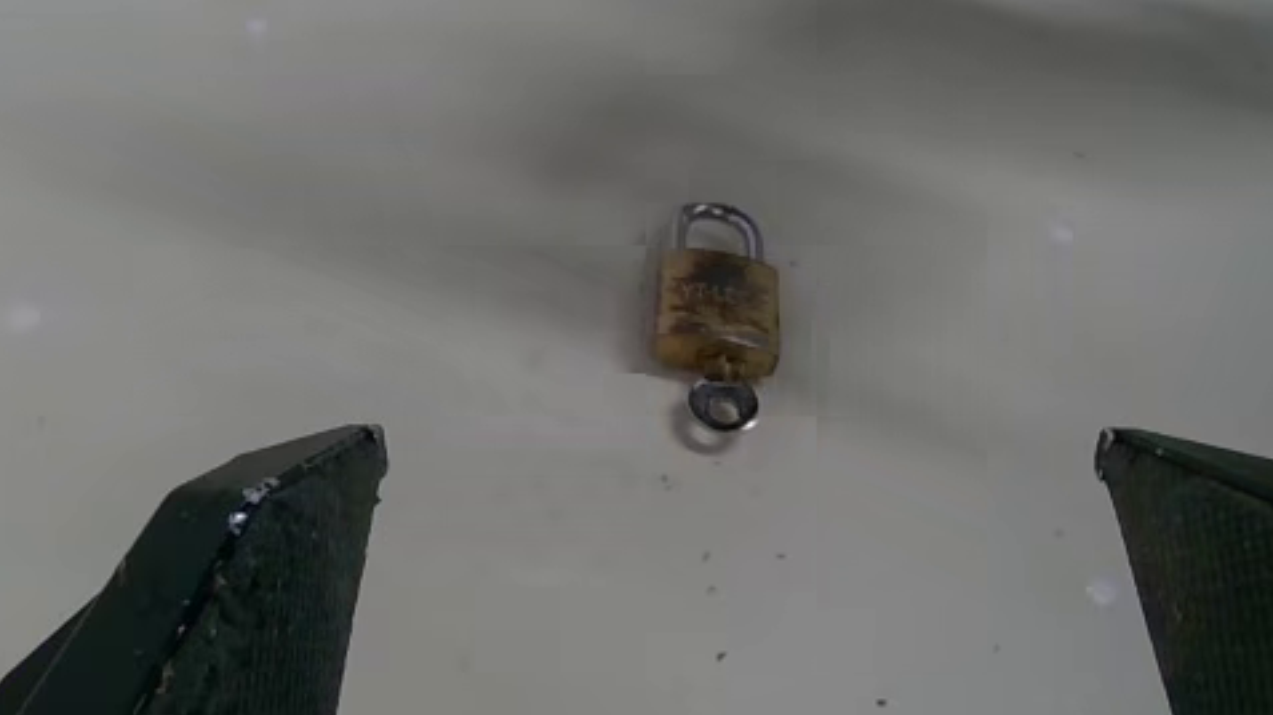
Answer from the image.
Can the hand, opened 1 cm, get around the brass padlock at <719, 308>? nope
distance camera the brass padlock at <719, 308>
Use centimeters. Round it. About 19 cm from the camera.
